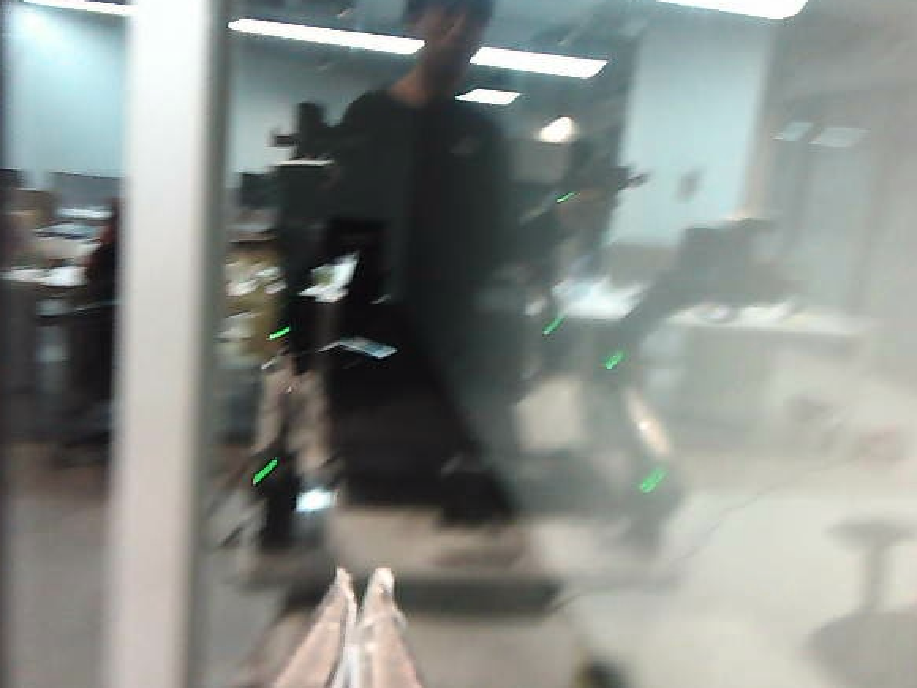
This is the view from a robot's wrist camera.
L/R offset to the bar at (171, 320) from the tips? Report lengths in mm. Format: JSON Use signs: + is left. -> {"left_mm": 130}
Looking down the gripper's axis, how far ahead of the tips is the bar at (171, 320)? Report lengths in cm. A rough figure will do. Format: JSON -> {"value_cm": 27}
